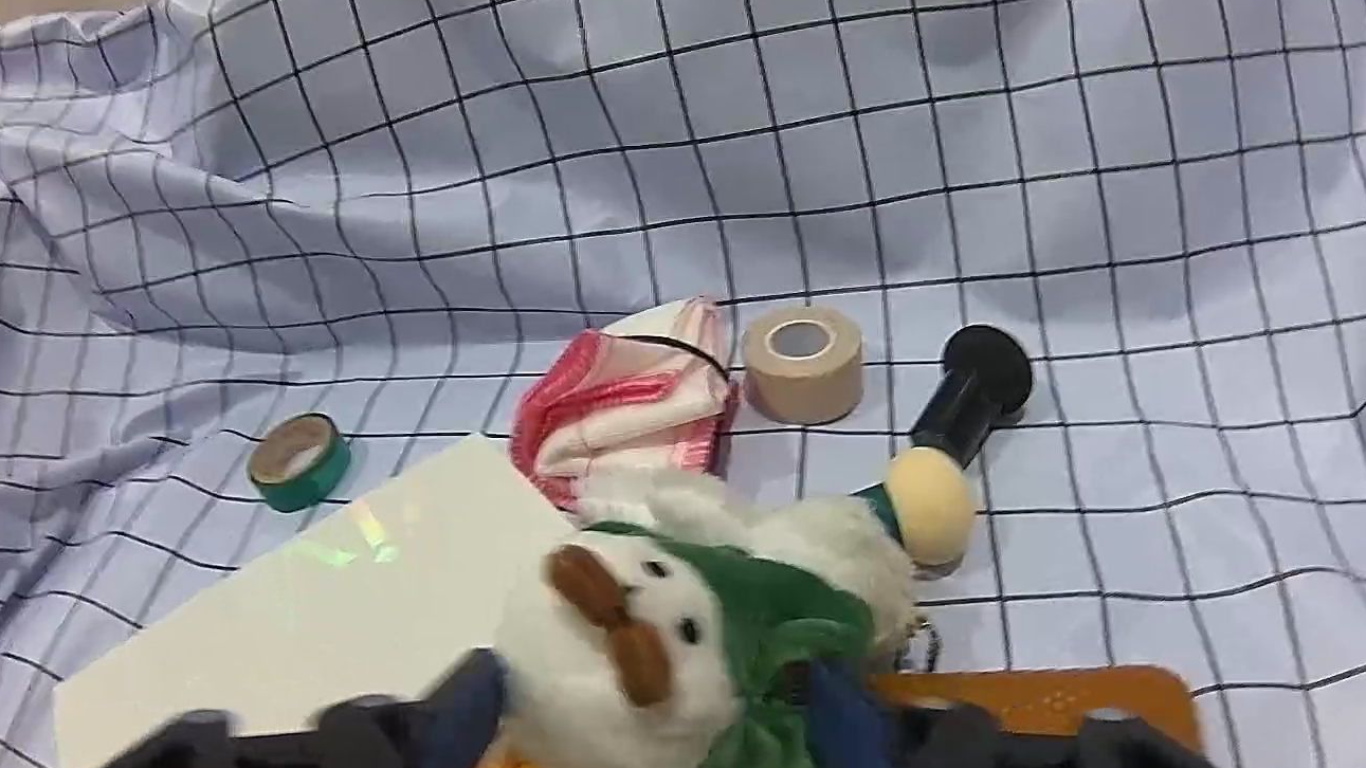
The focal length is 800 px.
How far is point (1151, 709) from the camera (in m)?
0.174
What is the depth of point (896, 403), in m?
0.306
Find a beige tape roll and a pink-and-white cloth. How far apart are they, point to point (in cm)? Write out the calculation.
Beige tape roll: pixel (802, 365), depth ≈ 29.5 cm
Pink-and-white cloth: pixel (631, 413), depth ≈ 26.9 cm
Difference in the image plane ≈ 6.6 cm
Depth difference = 29.5 − 26.9 = 2.6 cm
Straight-line distance = √(difference in the image plane² + depth difference²) = √(6.6² + 2.6²) = 7.1 cm
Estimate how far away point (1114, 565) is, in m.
0.233
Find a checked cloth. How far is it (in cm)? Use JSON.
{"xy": [853, 95], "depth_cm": 29.0}
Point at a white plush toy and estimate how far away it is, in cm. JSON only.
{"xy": [641, 656], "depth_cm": 11.8}
